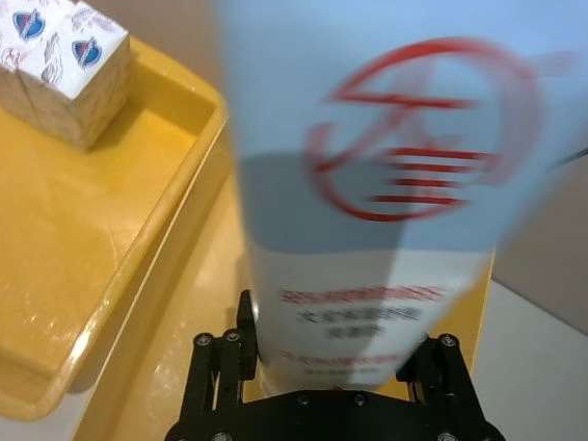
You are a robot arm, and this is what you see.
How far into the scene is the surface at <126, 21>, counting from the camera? About 32.0 cm
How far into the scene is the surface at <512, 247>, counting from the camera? About 35.0 cm
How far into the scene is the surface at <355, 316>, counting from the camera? About 10.1 cm
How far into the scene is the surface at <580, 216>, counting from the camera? About 27.7 cm
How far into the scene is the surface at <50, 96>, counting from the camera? About 25.4 cm
